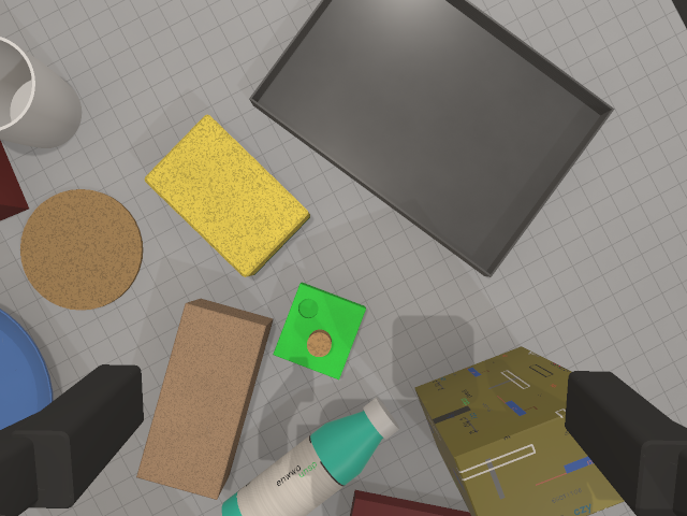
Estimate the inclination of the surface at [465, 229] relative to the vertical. 90 degrees
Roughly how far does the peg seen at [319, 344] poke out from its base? 0.7 inches
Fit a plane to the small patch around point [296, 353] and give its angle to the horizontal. 0 degrees
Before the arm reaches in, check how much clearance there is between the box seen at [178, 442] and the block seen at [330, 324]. 0.4 inches
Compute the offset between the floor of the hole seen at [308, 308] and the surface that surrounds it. 0.3 inches
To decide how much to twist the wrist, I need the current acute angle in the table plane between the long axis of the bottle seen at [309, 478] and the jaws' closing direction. 38 degrees
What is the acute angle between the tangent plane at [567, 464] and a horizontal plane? 0 degrees
